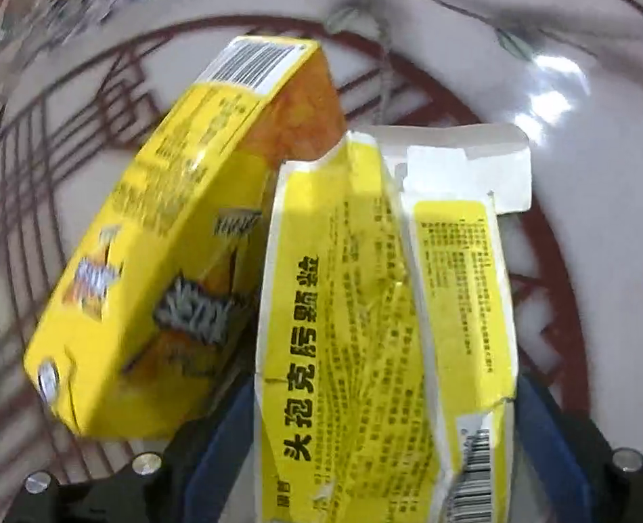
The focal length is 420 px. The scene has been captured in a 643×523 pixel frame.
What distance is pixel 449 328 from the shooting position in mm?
111

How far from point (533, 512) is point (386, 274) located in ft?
0.327

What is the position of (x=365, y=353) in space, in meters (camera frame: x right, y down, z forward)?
(0.010, 0.021, 0.093)

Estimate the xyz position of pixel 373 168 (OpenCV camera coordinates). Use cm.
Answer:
(1.3, -2.4, 10.3)

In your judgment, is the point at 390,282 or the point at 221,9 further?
the point at 221,9

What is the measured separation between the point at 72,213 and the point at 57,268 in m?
0.030

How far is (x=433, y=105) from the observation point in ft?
0.571

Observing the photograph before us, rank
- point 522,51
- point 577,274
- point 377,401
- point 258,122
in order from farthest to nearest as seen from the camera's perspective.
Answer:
point 522,51 → point 577,274 → point 258,122 → point 377,401

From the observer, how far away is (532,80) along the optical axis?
0.171m

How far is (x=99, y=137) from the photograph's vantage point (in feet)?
0.686

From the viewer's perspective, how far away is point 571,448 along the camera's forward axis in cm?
6.9

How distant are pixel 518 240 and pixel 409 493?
10.3 centimetres

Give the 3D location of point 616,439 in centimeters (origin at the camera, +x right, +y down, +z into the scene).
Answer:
(10.2, 6.4, 11.0)

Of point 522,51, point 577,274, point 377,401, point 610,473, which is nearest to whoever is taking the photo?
point 610,473

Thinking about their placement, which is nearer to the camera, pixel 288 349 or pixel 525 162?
pixel 288 349

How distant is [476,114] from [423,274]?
0.311 ft

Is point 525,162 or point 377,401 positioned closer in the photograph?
point 377,401

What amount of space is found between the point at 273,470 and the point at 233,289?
2.23 inches

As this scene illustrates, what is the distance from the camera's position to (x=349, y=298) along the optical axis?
0.098 m

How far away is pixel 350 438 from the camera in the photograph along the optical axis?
0.292ft

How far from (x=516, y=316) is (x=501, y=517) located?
2.86 inches

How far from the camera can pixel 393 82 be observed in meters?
0.183

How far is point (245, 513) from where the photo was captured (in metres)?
0.127
